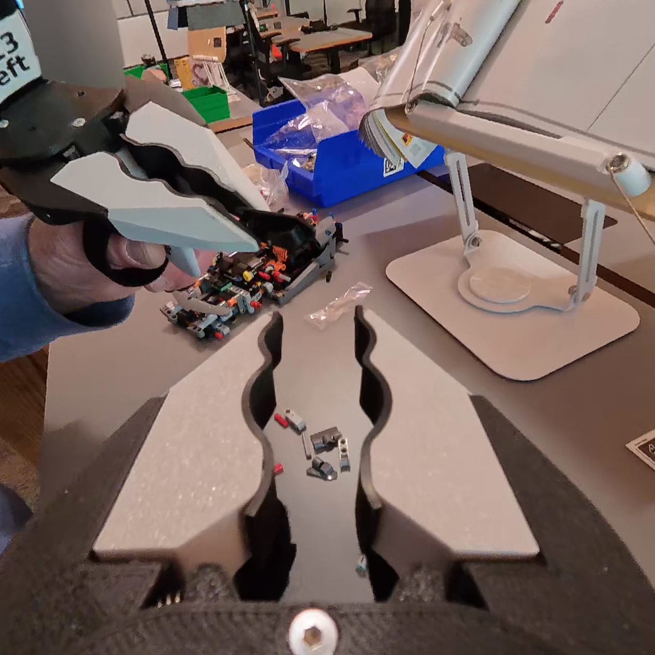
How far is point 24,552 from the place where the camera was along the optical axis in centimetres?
5.9

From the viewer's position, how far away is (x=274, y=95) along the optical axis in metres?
4.187

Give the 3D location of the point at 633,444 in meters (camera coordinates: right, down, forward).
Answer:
(0.228, 0.088, 0.308)

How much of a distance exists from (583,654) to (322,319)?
1.326 feet

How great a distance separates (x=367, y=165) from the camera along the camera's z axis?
2.107 ft

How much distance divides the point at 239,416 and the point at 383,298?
39.7 cm

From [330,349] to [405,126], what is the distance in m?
0.230

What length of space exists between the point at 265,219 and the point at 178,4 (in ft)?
6.412

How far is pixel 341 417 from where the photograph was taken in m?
0.352

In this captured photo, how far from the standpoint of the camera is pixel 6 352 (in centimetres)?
29.5

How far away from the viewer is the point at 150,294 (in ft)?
1.706

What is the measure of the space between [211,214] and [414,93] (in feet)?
0.946

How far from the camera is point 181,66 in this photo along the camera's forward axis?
2.369 metres

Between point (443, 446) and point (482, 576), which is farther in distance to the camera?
point (443, 446)

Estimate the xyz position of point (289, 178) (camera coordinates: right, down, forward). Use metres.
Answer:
(-0.063, -0.233, 0.667)

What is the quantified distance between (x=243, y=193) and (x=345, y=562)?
23.4cm

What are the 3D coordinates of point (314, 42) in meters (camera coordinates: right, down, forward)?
(-0.136, -2.643, 4.021)

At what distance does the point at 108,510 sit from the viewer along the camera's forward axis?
0.065 metres

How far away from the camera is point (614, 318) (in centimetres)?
40.5
